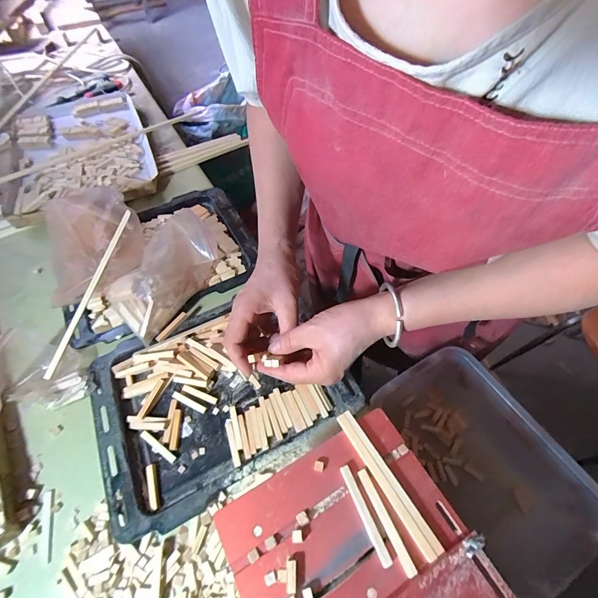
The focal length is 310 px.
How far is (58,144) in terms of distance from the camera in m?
0.782

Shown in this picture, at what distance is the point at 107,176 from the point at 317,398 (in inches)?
26.45

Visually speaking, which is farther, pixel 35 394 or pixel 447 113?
pixel 35 394

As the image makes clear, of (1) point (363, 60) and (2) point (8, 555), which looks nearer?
(1) point (363, 60)

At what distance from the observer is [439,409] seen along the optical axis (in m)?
0.556

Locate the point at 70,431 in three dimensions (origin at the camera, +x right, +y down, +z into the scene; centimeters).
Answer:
(-33.4, 19.4, 45.7)

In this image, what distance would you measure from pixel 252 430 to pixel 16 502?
0.308 m

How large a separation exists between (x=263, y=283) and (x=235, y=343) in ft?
0.238

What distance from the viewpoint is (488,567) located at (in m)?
0.267

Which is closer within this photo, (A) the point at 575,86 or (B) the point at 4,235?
(A) the point at 575,86

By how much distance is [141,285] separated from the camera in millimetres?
482

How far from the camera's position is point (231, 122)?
1.103 metres

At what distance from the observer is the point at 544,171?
16.5 cm

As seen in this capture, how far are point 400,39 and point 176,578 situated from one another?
0.546 metres

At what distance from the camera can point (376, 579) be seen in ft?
0.871

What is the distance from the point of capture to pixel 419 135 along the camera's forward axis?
19.4cm

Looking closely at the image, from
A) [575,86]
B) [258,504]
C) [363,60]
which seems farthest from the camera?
[258,504]

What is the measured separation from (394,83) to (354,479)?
323mm

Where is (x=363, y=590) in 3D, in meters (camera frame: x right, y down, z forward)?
(0.054, 0.245, 0.262)

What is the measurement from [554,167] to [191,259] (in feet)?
1.573

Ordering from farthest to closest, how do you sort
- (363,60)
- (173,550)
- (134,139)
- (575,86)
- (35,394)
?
(134,139)
(35,394)
(173,550)
(363,60)
(575,86)

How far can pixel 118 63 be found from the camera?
41.85 inches

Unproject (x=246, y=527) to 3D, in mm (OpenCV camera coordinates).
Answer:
(-48, 209, 286)
